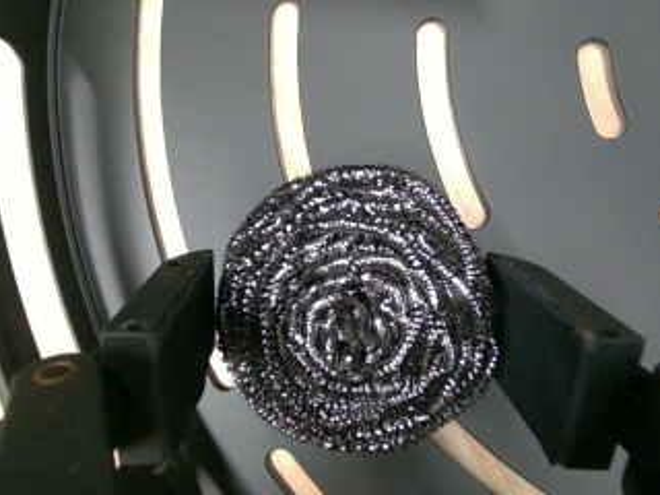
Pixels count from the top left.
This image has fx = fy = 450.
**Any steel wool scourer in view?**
Yes.

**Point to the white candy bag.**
I don't see any white candy bag in this image.

